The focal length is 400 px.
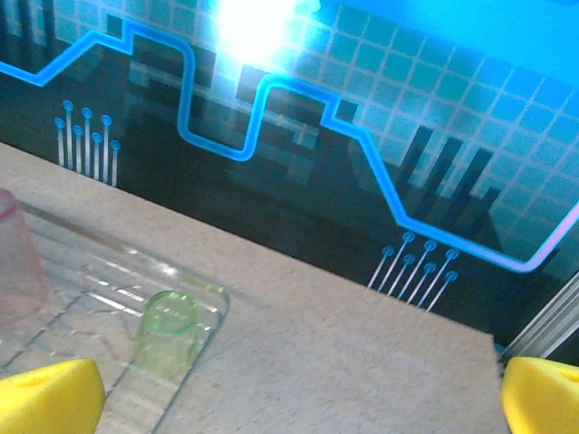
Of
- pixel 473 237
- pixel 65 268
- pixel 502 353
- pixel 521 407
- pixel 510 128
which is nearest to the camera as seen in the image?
pixel 521 407

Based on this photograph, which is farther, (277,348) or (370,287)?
(370,287)

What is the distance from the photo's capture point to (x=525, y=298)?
0.634 metres

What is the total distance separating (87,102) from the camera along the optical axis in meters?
0.678

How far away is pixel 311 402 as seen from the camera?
501 mm

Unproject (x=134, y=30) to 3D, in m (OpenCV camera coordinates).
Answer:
(-0.228, -0.274, 0.599)

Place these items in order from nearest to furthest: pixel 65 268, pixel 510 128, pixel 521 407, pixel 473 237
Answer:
pixel 521 407
pixel 510 128
pixel 65 268
pixel 473 237

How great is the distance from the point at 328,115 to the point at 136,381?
16.83 inches

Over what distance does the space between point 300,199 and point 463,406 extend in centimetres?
38.8

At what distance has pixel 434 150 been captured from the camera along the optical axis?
1.847 feet

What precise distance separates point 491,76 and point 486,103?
0.108 feet

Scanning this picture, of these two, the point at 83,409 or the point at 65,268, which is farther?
the point at 65,268

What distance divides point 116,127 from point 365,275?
49.4cm

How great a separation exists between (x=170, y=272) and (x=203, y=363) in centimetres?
16.5

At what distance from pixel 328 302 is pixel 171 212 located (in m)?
0.325

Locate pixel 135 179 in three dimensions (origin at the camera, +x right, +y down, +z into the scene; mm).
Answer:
(-277, -67, 729)

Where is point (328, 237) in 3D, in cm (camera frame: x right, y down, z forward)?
(6.6, 3.4, 67.8)

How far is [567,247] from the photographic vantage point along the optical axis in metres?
0.575

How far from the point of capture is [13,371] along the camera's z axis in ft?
1.434

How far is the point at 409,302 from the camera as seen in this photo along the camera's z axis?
69.7 centimetres

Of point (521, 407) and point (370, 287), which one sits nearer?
point (521, 407)

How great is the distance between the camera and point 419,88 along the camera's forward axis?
0.531 meters

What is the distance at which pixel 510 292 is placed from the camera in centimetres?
63.6
